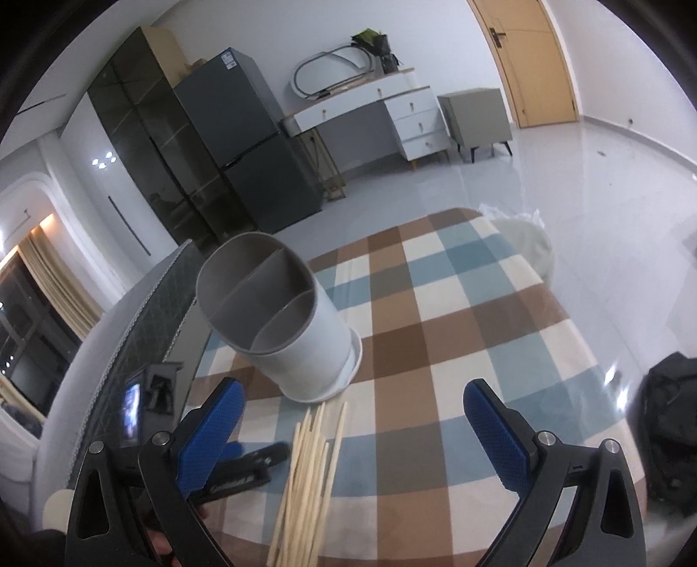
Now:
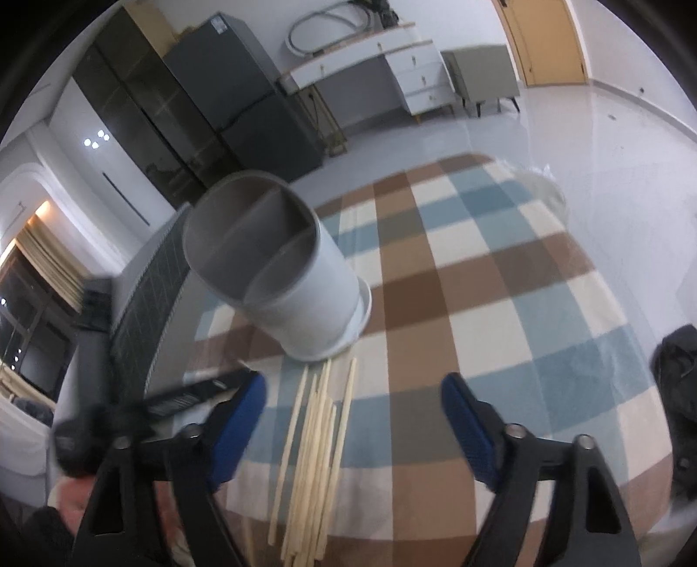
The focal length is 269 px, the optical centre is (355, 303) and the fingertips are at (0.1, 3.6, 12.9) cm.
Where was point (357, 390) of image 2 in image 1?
[347, 430]
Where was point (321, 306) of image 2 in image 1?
[317, 356]
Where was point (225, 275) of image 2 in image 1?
[232, 325]
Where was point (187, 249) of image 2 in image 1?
[199, 298]
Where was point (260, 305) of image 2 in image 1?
[263, 354]
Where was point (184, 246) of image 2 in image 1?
[197, 294]
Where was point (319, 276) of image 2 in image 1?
[315, 329]
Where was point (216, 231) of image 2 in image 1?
[225, 283]
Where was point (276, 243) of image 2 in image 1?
[279, 300]
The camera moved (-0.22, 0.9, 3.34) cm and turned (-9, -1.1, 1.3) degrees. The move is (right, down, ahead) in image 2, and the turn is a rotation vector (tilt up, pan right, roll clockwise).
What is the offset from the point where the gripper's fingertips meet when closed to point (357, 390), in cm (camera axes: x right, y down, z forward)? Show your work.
In image 1: (347, 430)
Lens distortion: small
Without the rotation = (347, 430) rotated by (9, 1.1, -1.3) degrees = (355, 382)
Disparity in y = 382 - 390 = -8 px, too small to triangulate
Estimated depth ≈ 23.3 cm
Right of the camera ≈ 0.2 cm
Down from the camera ≈ 7.8 cm
Offset = (right, down, depth) - fingertips = (0.2, 7.8, 23.3) - (0.1, 3.6, 12.9) = (0.1, 4.2, 10.4) cm
Between the fingers? no
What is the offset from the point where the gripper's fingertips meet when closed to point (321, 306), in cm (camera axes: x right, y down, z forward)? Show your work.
In image 1: (317, 356)
Lens distortion: small
Without the rotation = (317, 356) rotated by (9, 1.1, -1.3) degrees = (324, 314)
Disparity in y = 314 - 306 = 8 px, too small to triangulate
Estimated depth ≈ 21.7 cm
Right of the camera = (x - centre x) * depth / focal length = (321 - 355) * 21.7 / 269 = -2.7 cm
Down from the camera = (y - centre y) * depth / focal length = (306 - 303) * 21.7 / 269 = 0.2 cm
Offset = (right, down, depth) - fingertips = (-2.7, 0.2, 21.7) - (0.1, 3.6, 12.9) = (-2.8, -3.4, 8.8) cm
Between the fingers? no
